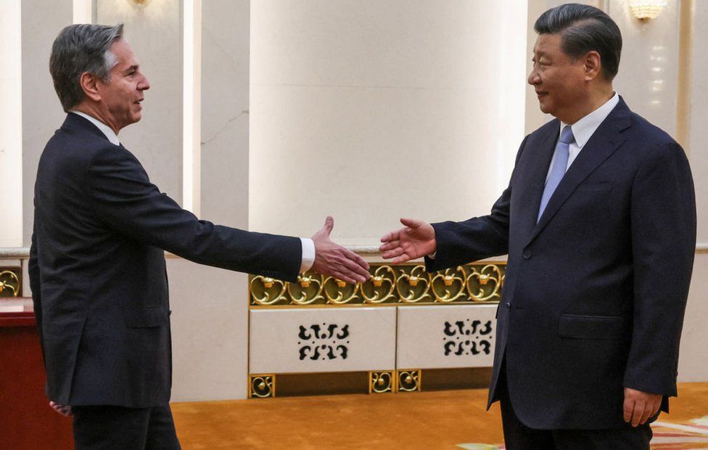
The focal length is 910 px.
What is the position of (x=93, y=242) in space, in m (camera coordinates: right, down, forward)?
(-0.72, 0.05, 2.51)

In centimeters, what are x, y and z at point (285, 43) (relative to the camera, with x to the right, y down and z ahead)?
(-43, -114, 568)

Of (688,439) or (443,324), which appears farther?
(443,324)

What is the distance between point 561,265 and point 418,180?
347cm

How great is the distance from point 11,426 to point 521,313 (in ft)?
6.32

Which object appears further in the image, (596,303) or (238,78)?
(238,78)

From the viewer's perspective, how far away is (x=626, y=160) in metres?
2.45

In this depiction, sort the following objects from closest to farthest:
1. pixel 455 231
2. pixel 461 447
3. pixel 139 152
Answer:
1. pixel 455 231
2. pixel 461 447
3. pixel 139 152

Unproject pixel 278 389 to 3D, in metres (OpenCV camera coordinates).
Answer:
(-0.46, 1.01, 5.57)

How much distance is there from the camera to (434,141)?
19.5 feet

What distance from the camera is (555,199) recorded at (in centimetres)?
251

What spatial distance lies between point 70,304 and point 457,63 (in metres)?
3.95

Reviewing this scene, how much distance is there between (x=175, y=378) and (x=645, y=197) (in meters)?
3.61

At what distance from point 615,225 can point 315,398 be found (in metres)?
3.36

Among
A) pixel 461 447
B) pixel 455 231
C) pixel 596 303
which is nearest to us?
pixel 596 303

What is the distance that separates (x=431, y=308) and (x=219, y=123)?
1.73 metres

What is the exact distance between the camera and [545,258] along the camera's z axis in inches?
99.0

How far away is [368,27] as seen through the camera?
576cm

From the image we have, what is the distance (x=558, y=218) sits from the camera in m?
2.49

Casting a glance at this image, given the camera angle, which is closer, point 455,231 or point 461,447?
point 455,231

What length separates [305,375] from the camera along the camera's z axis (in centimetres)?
559

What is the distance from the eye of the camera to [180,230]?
2.63 metres

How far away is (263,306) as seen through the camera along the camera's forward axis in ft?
18.0
